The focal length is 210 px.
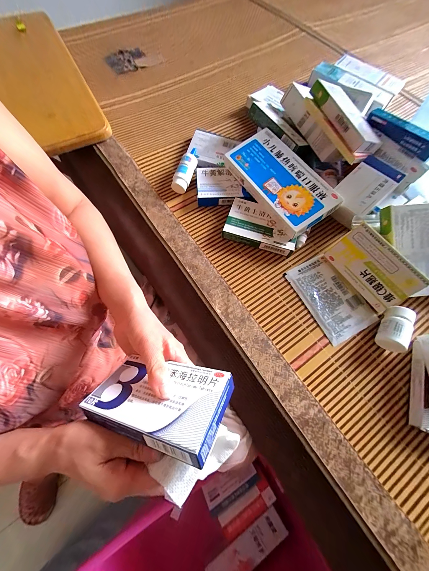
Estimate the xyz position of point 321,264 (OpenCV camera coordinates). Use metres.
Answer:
(0.191, -0.037, 0.373)

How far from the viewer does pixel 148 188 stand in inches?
16.61

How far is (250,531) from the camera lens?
0.462 meters

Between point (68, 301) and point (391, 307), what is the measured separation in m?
0.455

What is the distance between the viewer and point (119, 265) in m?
0.287

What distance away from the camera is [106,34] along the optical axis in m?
0.625

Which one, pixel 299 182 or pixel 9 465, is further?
pixel 299 182

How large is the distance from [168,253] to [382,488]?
441 mm

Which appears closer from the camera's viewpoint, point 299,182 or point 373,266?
point 373,266

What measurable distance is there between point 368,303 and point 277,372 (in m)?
0.189

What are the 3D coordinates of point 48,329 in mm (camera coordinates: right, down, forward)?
(-196, 52, 247)

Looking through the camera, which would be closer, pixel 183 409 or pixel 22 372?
pixel 183 409

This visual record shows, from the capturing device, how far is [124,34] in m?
0.608

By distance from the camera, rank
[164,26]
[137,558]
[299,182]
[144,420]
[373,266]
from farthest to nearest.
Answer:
[164,26] > [137,558] > [299,182] > [373,266] > [144,420]

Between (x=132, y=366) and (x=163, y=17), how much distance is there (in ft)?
2.688

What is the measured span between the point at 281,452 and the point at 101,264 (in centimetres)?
35.5

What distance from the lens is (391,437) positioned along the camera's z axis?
10.96 inches

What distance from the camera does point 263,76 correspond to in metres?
0.602

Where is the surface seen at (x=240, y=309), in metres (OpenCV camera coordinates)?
(0.043, 0.040, 0.340)

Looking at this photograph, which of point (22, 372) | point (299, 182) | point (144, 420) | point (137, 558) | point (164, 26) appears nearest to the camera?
point (144, 420)

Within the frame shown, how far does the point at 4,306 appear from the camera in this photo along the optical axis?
187mm

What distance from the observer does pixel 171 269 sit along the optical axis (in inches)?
14.60

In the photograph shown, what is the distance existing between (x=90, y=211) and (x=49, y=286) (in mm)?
150
